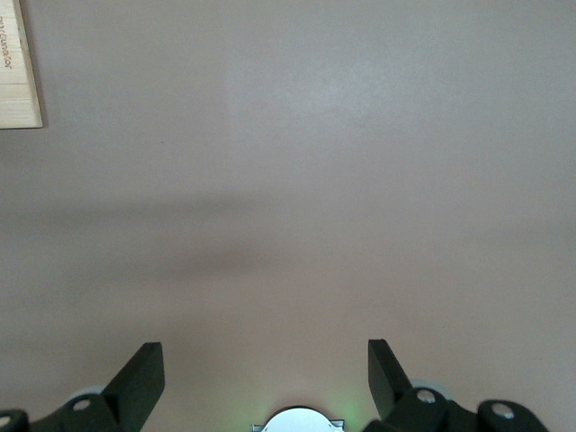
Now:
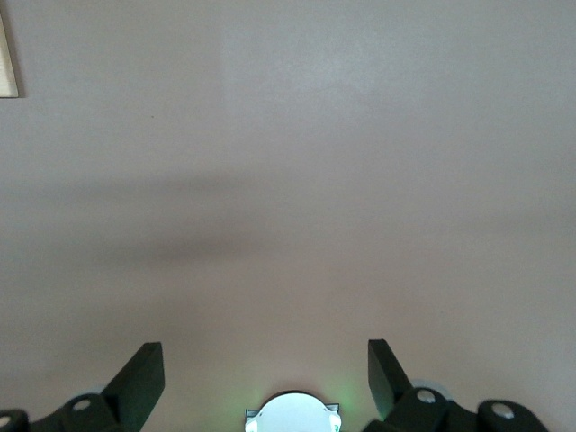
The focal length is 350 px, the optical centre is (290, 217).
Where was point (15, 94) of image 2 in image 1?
[40, 125]
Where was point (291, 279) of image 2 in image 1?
[294, 294]
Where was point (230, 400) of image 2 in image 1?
[236, 415]
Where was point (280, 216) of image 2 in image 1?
[282, 233]
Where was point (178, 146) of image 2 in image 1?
[186, 168]
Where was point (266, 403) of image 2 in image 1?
[271, 418]
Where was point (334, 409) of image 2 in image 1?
[339, 425]
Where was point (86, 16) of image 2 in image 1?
[104, 54]
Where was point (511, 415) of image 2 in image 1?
on the gripper
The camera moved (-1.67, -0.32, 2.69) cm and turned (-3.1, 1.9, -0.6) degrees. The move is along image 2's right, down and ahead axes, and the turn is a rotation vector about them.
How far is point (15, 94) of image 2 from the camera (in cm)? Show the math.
Match in image 1: (40, 125)
Lens distortion: small
With the camera's turn undone = (40, 125) rotated by (3.1, -1.9, 0.6) degrees = (19, 99)
Disparity in y = 99 − 94 = 5 px, too small to triangulate
Depth ≈ 49.3 cm
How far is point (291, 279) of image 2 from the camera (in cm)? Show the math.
Match in image 1: (294, 294)
Lens distortion: small
With the camera's turn undone = (294, 294) rotated by (3.1, -1.9, 0.6) degrees = (282, 274)
Disparity in x = 282 − 291 = -9 px, too small to triangulate
Depth ≈ 60.9 cm
